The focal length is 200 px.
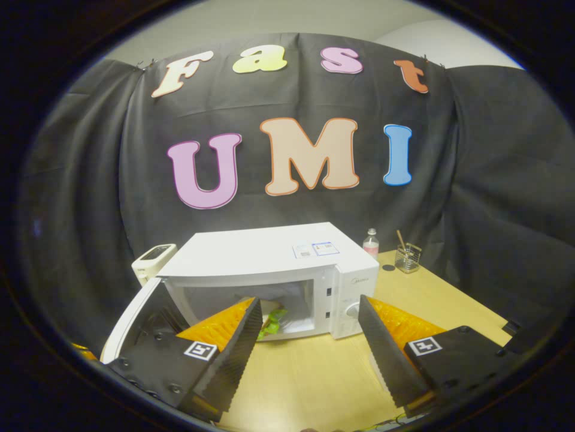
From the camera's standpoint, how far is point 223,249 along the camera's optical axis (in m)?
0.412

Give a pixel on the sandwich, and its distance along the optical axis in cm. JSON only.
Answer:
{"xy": [277, 315], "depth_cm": 40.0}

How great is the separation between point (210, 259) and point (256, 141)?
48.1cm

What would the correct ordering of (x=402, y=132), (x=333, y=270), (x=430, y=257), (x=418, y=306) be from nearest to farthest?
(x=333, y=270) → (x=418, y=306) → (x=402, y=132) → (x=430, y=257)

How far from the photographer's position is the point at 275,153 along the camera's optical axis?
642 millimetres

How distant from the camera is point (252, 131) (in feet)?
2.016

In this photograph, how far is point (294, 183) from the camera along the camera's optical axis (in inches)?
26.76

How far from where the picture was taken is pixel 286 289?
552mm

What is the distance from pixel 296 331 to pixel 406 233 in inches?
28.82

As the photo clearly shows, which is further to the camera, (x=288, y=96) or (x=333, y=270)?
(x=288, y=96)

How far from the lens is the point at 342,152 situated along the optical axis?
2.164ft

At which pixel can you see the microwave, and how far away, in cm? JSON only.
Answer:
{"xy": [264, 255], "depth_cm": 37.5}

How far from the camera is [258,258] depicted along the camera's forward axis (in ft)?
1.186

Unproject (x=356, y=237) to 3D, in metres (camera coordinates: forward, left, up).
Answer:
(0.777, -0.293, -0.103)

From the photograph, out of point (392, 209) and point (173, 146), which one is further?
point (392, 209)

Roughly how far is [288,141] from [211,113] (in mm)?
329

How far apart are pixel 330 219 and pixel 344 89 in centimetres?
62.2

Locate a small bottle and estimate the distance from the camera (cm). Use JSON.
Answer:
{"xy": [371, 242], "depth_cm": 65.6}

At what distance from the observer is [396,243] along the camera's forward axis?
800 mm

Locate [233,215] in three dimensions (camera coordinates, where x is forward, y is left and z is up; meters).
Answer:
(0.700, 0.205, 0.002)
